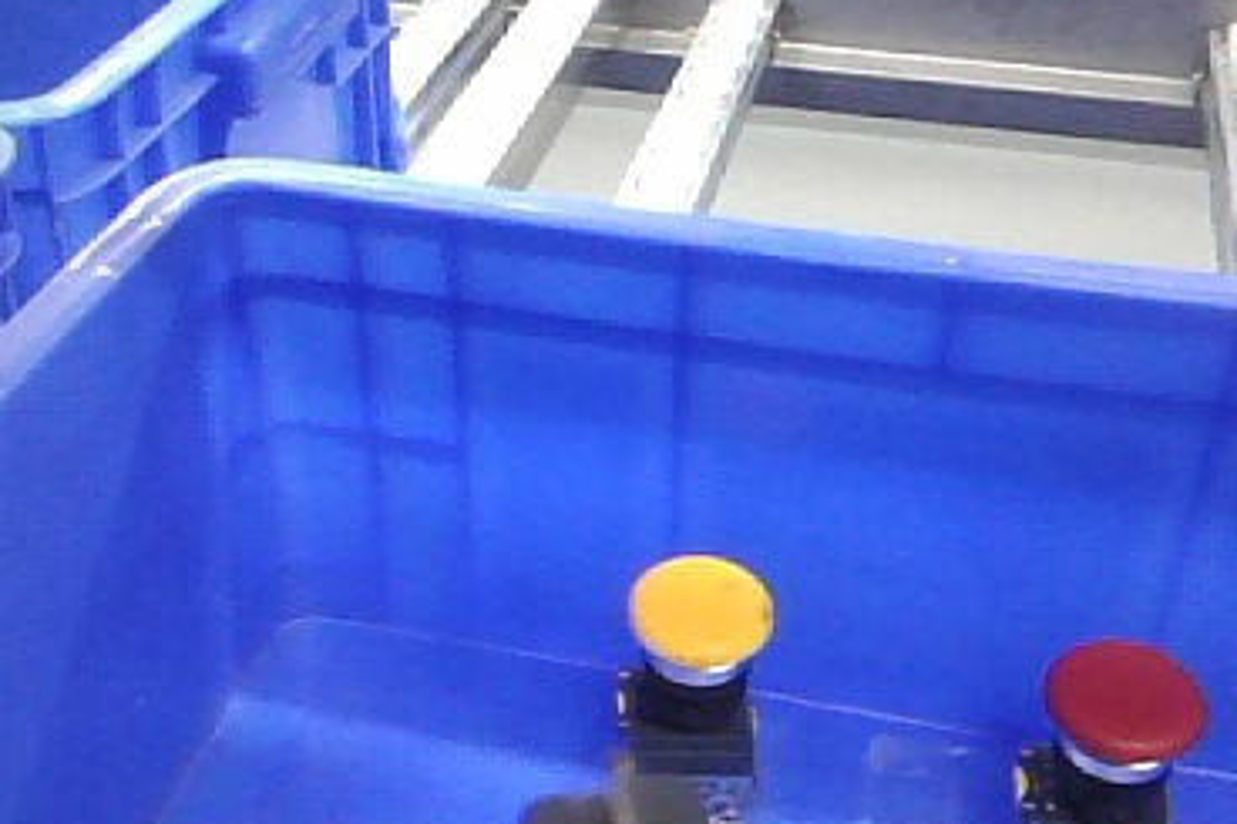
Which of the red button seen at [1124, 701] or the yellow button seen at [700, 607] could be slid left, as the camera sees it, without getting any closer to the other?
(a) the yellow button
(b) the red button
a

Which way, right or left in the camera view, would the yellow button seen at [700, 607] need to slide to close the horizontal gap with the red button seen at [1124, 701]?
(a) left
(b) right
b

